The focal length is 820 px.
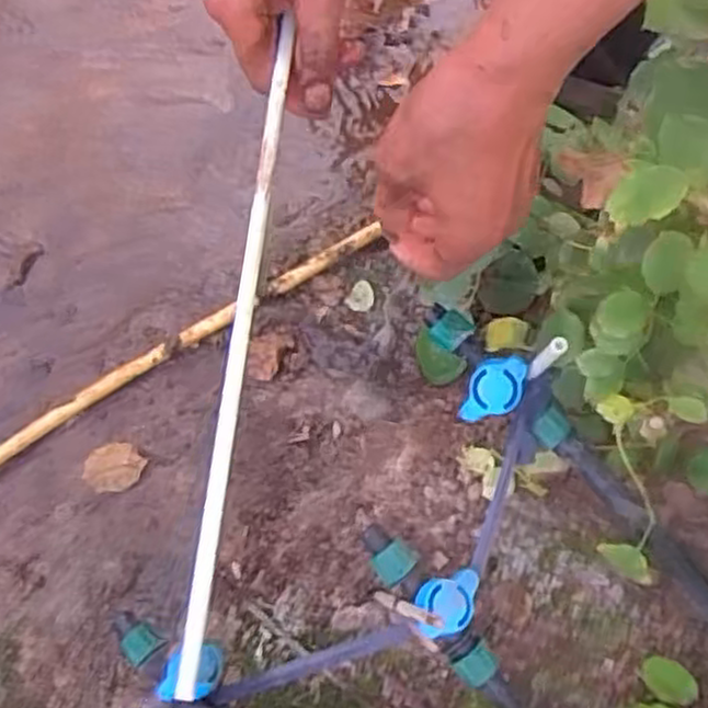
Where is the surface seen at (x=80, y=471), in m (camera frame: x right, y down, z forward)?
(-0.226, 0.097, 0.678)

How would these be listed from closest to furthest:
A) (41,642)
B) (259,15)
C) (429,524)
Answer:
(259,15) → (429,524) → (41,642)

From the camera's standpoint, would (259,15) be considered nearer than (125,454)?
Yes

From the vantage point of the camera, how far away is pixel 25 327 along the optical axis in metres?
0.716

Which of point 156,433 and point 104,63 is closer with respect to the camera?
point 156,433

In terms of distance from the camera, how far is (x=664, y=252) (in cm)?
41.9

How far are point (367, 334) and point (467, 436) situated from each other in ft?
0.481

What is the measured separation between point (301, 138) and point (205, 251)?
5.54 inches

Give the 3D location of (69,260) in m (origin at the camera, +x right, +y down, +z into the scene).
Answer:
(-0.255, -0.084, 0.739)

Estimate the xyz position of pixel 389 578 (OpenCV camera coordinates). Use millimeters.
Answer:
(21, 131, 478)

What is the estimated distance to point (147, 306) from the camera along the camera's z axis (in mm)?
729

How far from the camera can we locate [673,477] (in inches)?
20.72

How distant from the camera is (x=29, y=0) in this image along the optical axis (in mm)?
791

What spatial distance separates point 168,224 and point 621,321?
0.467 meters

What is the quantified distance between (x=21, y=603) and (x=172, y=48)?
1.701 ft

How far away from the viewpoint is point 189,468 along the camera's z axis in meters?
0.683

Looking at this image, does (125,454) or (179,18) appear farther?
(179,18)

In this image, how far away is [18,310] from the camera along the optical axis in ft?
2.364

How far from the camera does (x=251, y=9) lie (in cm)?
40.9

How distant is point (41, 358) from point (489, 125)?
19.82 inches

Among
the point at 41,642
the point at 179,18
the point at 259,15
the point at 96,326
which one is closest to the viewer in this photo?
the point at 259,15

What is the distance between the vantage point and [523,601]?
0.529m

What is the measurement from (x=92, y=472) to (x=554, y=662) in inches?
15.36
